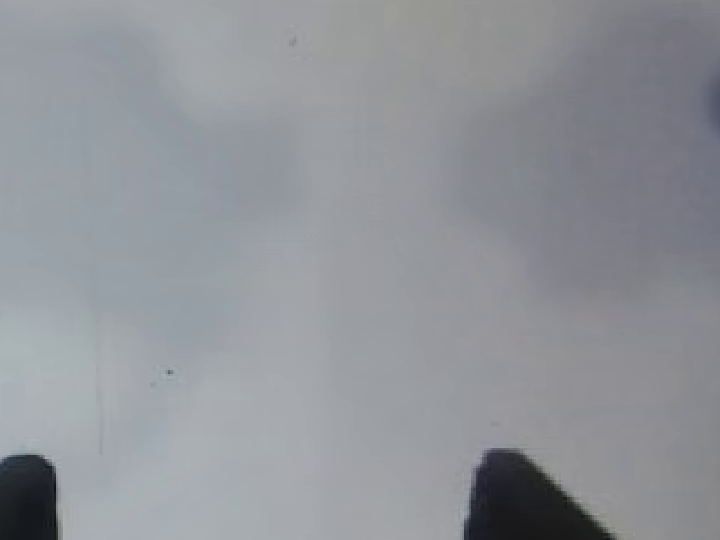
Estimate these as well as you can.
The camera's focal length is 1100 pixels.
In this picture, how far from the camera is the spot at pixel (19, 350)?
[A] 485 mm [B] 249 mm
[B] 249 mm
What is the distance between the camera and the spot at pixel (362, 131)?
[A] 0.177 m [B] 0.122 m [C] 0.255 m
[C] 0.255 m
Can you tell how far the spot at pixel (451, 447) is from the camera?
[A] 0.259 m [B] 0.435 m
[A] 0.259 m
